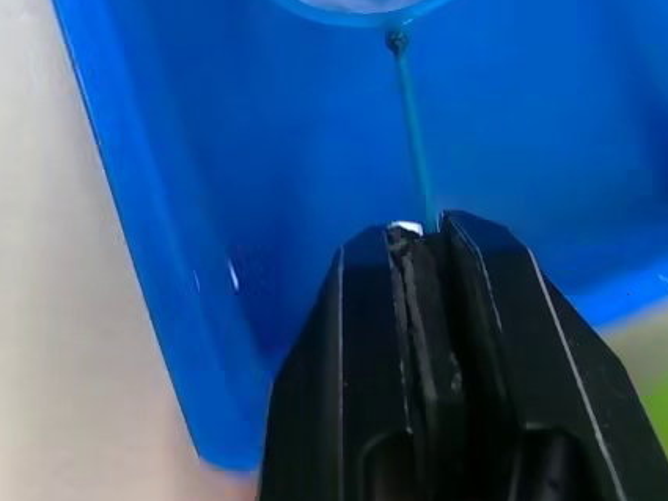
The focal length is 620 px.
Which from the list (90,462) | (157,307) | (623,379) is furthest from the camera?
(90,462)

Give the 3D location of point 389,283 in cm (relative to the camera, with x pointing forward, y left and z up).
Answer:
(7.0, -0.6, -0.4)

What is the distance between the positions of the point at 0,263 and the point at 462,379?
0.522 feet

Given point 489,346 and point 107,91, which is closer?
point 489,346

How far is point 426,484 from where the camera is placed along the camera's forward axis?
0.201 ft

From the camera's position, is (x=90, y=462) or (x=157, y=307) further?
(x=90, y=462)

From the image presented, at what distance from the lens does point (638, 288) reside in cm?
13.3

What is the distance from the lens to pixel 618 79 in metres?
0.199

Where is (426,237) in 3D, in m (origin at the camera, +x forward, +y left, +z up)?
(0.082, -0.012, 0.002)

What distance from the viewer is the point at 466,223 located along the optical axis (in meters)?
0.079

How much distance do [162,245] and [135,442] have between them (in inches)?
3.49

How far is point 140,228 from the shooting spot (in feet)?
0.376

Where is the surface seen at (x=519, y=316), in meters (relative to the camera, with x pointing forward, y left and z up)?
(0.063, -0.019, -0.007)

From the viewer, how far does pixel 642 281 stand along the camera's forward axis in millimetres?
133

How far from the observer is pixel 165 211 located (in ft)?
0.382

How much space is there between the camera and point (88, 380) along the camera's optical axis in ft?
0.591

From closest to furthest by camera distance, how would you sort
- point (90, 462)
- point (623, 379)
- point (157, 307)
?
point (623, 379) < point (157, 307) < point (90, 462)

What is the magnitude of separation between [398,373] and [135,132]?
8.0 centimetres

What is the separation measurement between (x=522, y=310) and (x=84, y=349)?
150 millimetres

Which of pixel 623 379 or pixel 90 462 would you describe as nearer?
pixel 623 379

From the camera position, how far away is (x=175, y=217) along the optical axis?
120mm

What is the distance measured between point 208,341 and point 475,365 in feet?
0.209
